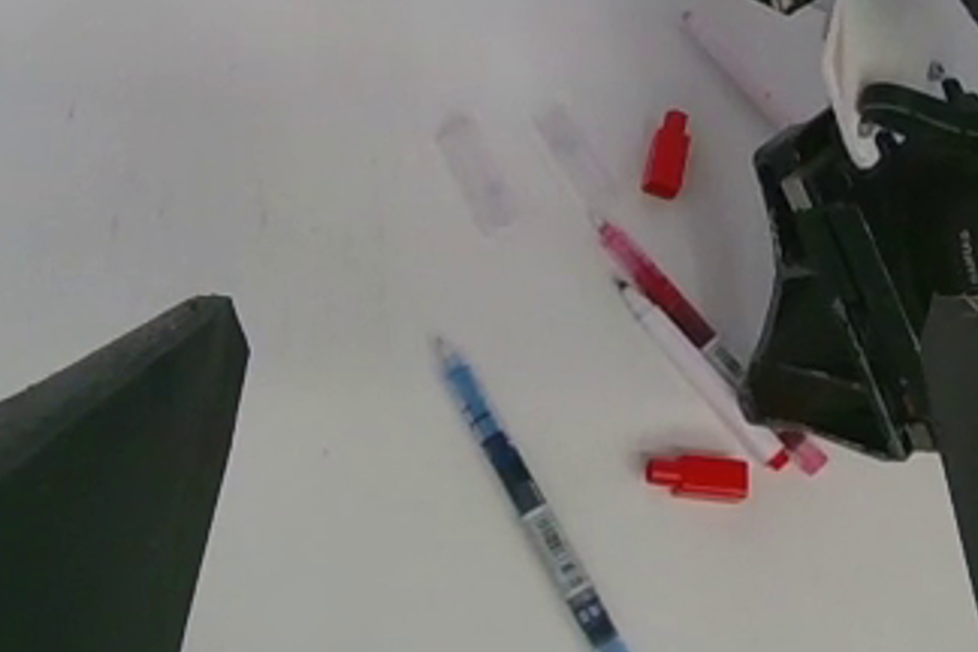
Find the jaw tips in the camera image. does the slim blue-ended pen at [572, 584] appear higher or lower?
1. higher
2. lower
2.
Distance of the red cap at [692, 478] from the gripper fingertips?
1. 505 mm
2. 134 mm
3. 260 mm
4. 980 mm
3.
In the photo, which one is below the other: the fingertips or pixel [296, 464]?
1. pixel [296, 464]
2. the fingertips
1.
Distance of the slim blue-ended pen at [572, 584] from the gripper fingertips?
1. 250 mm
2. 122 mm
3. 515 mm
1.
